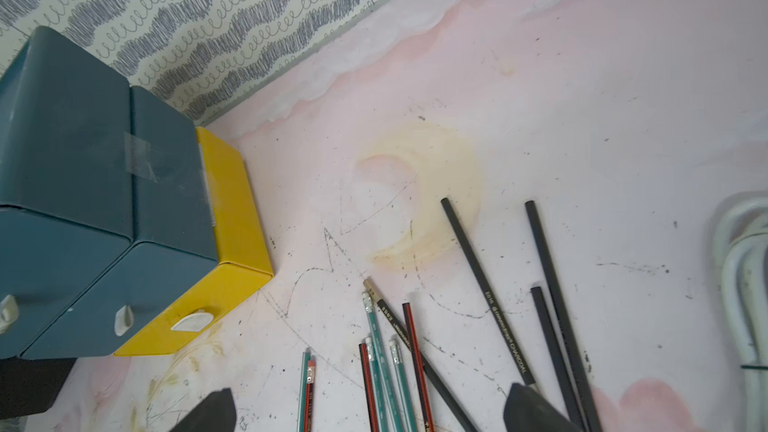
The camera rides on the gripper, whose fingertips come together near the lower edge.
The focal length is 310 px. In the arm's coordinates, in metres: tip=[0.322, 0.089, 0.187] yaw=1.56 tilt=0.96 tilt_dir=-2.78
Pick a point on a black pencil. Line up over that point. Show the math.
Black pencil: at (518, 357)
Going straight down, the gripper lands at: (471, 386)
Gap right in the picture ≈ 0.037 m
Gap up in the picture ≈ 0.019 m
Picture right, in the arm's axes = (cos(yaw), sin(yaw)) = (cos(1.56), sin(1.56)) = (0.011, 1.000)
Picture up, in the arm's axes = (-sin(yaw), cos(yaw)) = (-1.000, 0.011)
Move = gap right · picture right + gap up · picture up = 0.037 · (0.011, 1.000) + 0.019 · (-1.000, 0.011) = (-0.019, 0.037) m
New position = tip + move = (0.322, 0.089) + (-0.019, 0.037) = (0.303, 0.126) m
Length of the move = √((-0.019)² + 0.037²) = 0.042 m
Lined up already (within 0.02 m)? 0.042 ≥ 0.02, so no
